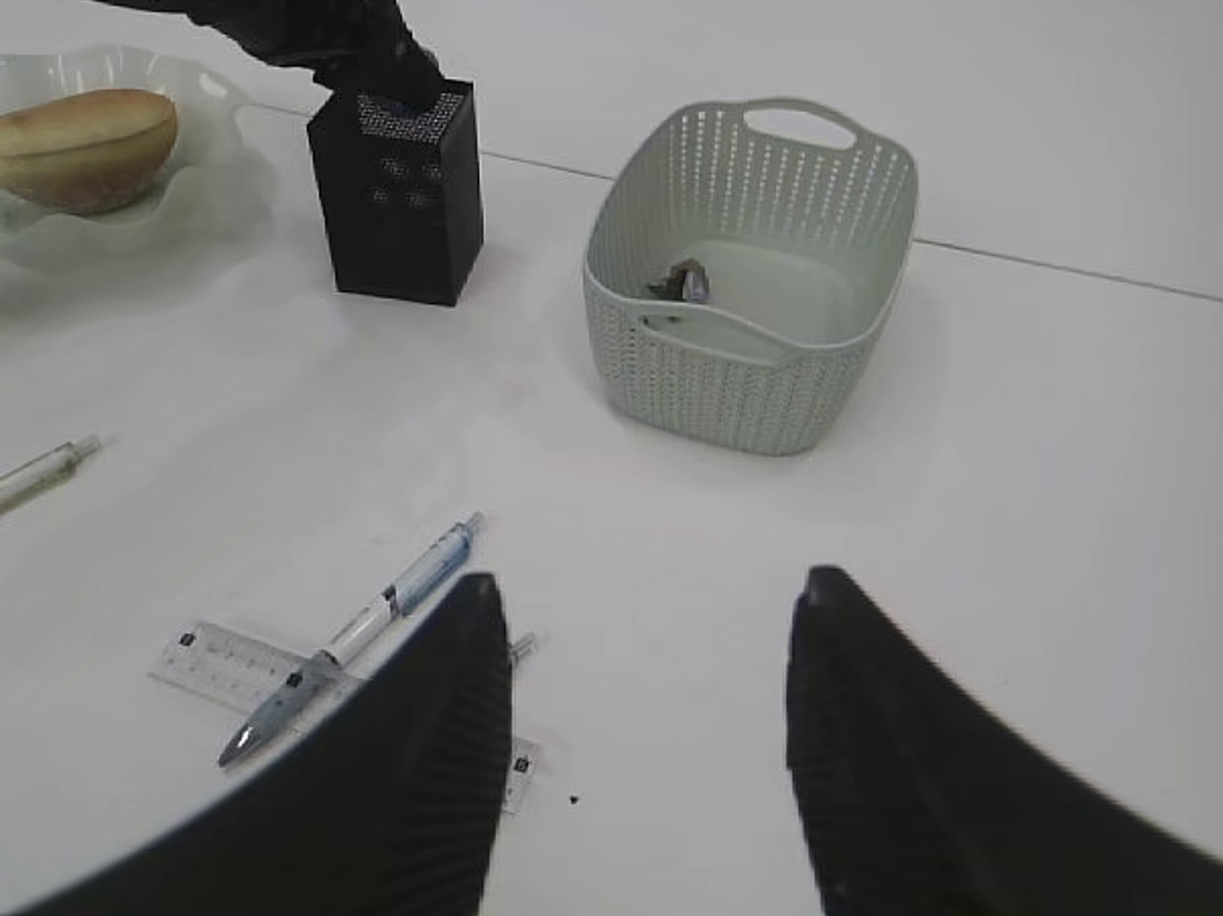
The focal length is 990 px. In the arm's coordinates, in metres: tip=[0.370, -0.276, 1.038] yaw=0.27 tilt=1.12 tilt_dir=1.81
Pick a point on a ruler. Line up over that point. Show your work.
Ruler: at (228, 667)
Spot straight below the gripper: below the image
Offset right in the image ≈ -0.146 m
Offset up in the image ≈ 0.118 m
Image right, in the arm's axes = (cos(yaw), sin(yaw)) = (cos(0.27), sin(0.27)) = (0.964, 0.267)
Image up, in the arm's axes = (-sin(yaw), cos(yaw)) = (-0.267, 0.964)
Move = offset right × image right + offset up × image up = -0.146 × (0.964, 0.267) + 0.118 × (-0.267, 0.964) = (-0.172, 0.075) m
Goal = tip + move = (0.370, -0.276) + (-0.172, 0.075) = (0.198, -0.201) m
Length of the move = √((-0.172)² + 0.075²) = 0.188 m
Already lined up (within 0.02 m)? 0.188 ≥ 0.02, so no
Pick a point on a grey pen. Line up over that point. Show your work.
Grey pen: at (403, 596)
Spot straight below the gripper: below the image
Offset right in the image ≈ -0.082 m
Offset up in the image ≈ 0.154 m
Image right, in the arm's axes = (cos(yaw), sin(yaw)) = (cos(0.27), sin(0.27)) = (0.964, 0.267)
Image up, in the arm's axes = (-sin(yaw), cos(yaw)) = (-0.267, 0.964)
Move = offset right × image right + offset up × image up = -0.082 × (0.964, 0.267) + 0.154 × (-0.267, 0.964) = (-0.120, 0.127) m
Goal = tip + move = (0.370, -0.276) + (-0.120, 0.127) = (0.250, -0.149) m
Length of the move = √((-0.120)² + 0.127²) = 0.175 m
Already lined up (within 0.02 m)? 0.175 ≥ 0.02, so no
